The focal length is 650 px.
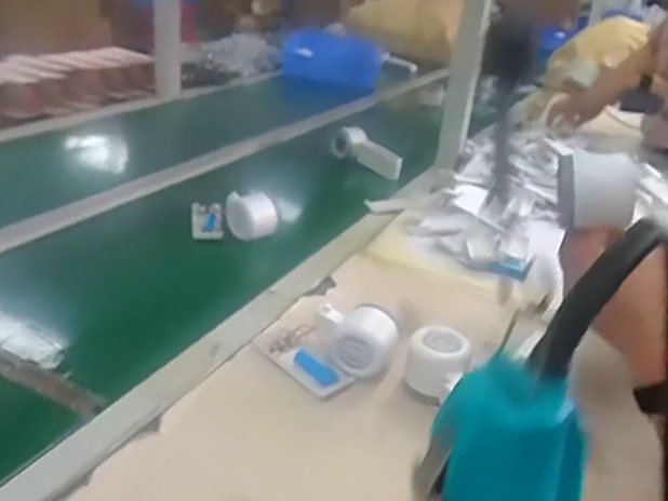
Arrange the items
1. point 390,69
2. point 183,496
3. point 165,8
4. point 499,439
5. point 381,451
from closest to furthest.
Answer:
1. point 499,439
2. point 183,496
3. point 381,451
4. point 165,8
5. point 390,69

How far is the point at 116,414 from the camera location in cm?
52.0

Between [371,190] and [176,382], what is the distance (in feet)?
2.335

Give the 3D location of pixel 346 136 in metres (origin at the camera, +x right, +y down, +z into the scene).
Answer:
(0.022, -0.205, 1.174)

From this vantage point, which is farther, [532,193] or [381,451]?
[532,193]

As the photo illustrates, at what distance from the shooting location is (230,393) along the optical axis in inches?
22.47

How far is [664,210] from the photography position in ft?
3.680

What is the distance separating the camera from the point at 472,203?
97.2cm

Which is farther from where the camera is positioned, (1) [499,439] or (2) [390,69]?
(2) [390,69]

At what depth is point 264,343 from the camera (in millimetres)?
640

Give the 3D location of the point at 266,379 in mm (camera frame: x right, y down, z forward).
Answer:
(-62, 119, 599)

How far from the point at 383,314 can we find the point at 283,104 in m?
1.228

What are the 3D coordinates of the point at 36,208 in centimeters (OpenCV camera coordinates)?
(-102.3, -14.3, 224.2)

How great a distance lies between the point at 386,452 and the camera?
1.774ft

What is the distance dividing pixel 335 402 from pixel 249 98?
132.3 cm

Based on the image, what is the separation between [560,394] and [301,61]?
1780 mm

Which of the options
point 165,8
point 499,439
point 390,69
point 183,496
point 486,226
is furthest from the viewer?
point 390,69

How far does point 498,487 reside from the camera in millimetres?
191

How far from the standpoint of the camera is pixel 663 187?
1139 millimetres

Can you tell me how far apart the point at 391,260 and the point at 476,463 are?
2.138ft

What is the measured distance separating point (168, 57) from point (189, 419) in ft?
3.487

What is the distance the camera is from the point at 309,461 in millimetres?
524

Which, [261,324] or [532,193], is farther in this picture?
[532,193]
